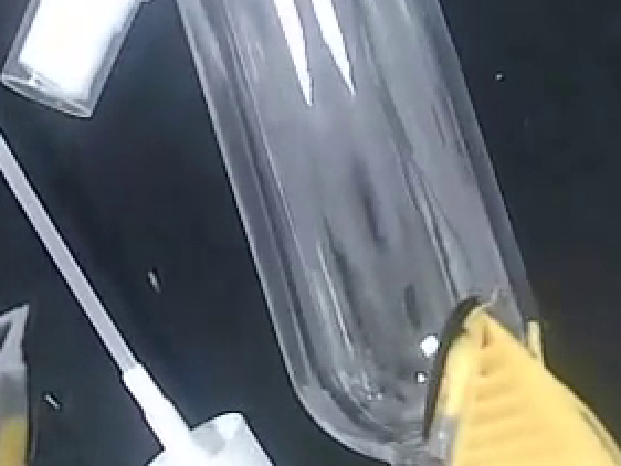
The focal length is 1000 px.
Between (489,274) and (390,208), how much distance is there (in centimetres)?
1.9

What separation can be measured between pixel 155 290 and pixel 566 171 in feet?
0.281

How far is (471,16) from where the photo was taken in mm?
212

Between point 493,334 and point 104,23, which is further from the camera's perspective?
point 104,23

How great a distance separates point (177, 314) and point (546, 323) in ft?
0.236

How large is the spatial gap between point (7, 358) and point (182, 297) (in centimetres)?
8.2

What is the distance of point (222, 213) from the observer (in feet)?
0.652

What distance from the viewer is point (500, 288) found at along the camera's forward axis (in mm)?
169

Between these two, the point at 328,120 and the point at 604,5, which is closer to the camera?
the point at 328,120

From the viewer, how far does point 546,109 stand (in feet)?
0.697

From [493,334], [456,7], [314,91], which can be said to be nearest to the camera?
[493,334]

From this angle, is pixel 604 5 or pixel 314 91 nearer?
pixel 314 91

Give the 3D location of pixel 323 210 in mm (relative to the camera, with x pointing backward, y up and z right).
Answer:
(-167, 4, 2)

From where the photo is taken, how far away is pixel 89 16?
0.179m

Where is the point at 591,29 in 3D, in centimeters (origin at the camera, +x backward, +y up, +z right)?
(-21.6, 4.2, 5.6)

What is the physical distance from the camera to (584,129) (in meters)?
0.213

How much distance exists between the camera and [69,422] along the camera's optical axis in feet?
0.620

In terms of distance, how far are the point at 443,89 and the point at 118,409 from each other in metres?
0.084

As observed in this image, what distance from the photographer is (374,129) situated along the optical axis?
0.165 m

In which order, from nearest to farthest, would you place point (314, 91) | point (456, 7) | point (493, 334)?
point (493, 334), point (314, 91), point (456, 7)

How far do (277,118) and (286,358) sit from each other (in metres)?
0.043

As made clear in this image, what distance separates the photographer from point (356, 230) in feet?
0.543

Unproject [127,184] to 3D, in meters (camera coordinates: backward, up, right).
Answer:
(-0.196, 0.010, -0.036)
